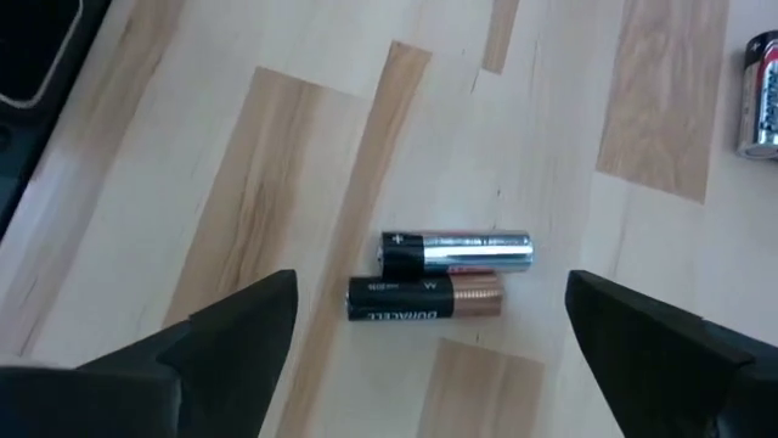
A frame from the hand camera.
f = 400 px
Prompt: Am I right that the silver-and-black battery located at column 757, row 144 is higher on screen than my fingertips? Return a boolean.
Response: True

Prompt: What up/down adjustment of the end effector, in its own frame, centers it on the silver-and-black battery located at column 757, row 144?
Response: 3.1 cm up

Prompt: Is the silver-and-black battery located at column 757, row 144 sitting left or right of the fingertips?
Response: Right

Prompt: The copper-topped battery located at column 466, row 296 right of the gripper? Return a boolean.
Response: True

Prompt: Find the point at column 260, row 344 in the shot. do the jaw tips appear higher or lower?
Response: Higher

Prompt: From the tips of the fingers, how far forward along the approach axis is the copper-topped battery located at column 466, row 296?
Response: 1.4 cm

